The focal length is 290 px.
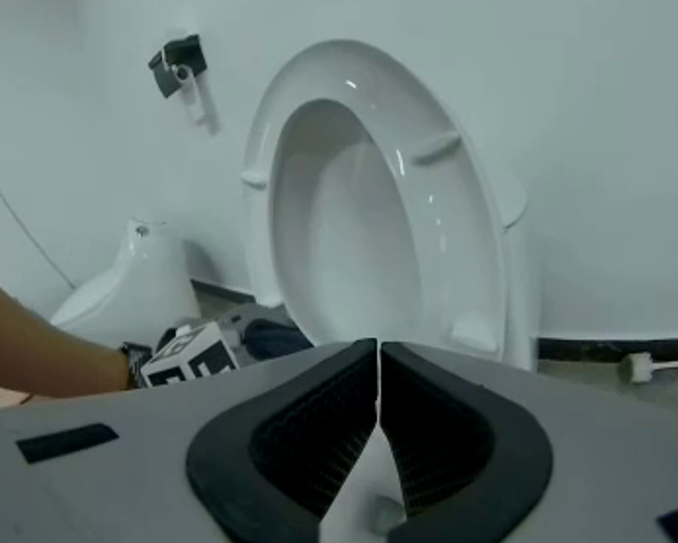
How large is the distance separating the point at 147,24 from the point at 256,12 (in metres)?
0.609

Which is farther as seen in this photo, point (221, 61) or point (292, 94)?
point (221, 61)

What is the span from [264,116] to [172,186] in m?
1.151

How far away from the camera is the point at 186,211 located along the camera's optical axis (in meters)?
1.309

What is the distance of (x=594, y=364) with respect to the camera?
0.621 meters

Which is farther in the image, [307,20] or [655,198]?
[307,20]

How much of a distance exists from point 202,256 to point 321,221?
50.91 inches

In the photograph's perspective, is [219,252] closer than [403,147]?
No

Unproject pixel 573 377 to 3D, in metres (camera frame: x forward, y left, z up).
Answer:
(0.631, -0.583, -0.311)

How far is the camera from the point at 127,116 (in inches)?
46.26

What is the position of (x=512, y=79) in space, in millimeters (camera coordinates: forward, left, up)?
(366, -289, 312)

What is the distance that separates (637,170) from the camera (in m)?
0.336

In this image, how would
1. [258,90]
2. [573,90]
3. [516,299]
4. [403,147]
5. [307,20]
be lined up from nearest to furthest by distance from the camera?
[403,147], [516,299], [573,90], [307,20], [258,90]

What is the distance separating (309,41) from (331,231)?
462 mm

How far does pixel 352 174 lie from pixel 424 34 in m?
0.337

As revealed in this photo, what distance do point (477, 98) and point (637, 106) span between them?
0.283 m

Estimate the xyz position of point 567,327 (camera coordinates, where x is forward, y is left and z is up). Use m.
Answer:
(0.616, -0.551, -0.167)

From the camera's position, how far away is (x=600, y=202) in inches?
16.09

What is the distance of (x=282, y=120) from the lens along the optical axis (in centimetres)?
31.9

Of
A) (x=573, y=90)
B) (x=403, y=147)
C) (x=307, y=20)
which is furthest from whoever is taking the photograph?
(x=307, y=20)

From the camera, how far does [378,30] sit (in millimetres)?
430

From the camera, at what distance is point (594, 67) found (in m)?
0.281

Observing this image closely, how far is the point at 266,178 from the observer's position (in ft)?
1.230
